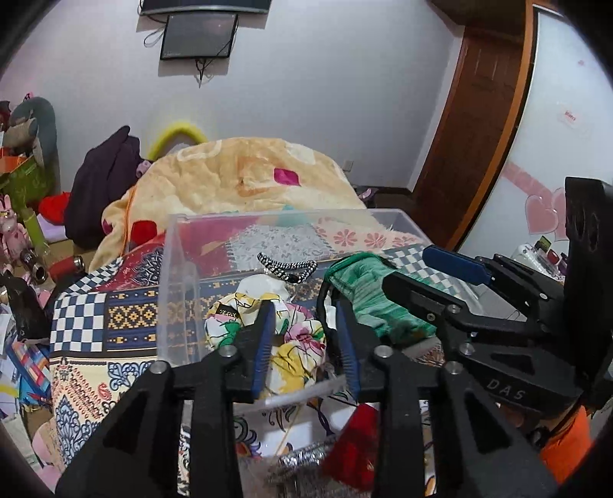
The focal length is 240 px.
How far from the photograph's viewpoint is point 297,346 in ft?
0.493

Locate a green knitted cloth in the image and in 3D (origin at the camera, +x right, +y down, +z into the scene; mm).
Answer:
(367,299), at (45, 38, 167)

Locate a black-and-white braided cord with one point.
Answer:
(287, 266)

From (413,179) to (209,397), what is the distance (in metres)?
2.580

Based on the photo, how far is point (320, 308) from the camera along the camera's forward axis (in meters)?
0.199

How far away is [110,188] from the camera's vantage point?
494 mm

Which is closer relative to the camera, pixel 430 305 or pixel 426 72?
pixel 430 305

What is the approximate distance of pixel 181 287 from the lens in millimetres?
178

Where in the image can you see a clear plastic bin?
[172,291]

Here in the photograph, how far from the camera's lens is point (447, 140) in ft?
5.783

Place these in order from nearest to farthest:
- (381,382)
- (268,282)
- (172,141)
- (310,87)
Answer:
(381,382) < (268,282) < (172,141) < (310,87)

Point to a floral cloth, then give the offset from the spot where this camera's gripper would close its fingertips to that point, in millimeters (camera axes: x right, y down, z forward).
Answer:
(295, 349), offset (-8, 33, 17)

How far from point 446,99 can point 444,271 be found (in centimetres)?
239.6

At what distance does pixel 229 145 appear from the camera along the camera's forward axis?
679 mm

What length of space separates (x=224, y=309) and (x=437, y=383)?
0.131 meters

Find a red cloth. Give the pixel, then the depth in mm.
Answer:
(356,444), 119 mm

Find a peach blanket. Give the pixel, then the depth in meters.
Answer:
[237,176], 0.652 meters

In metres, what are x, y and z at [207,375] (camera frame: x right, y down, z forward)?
(-0.031, 0.041, 0.062)

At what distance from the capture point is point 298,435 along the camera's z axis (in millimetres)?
139

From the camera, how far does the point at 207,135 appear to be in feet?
4.075

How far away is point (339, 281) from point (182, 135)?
140.5 cm

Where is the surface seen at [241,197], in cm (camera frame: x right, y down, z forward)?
(-17.7, -13.5, 61.0)

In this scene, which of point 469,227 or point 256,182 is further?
point 469,227
